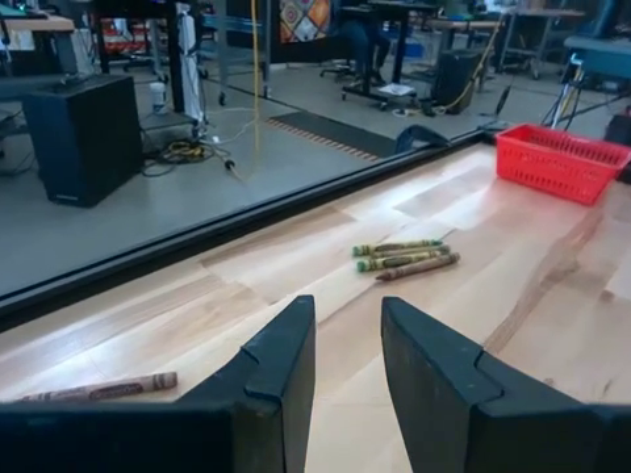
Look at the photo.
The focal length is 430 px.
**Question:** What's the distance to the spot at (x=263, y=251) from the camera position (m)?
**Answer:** Approx. 0.389 meters

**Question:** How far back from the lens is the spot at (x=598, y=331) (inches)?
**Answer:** Approx. 12.7 inches

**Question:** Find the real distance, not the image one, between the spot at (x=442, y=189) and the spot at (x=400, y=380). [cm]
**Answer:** Approx. 48.3 centimeters

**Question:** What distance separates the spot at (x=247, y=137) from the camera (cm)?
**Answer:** Approx. 319.0 centimeters

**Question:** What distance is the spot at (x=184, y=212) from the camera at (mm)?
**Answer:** Approx. 2118 millimeters

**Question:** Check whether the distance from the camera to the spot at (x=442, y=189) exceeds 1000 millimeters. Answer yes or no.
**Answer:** No

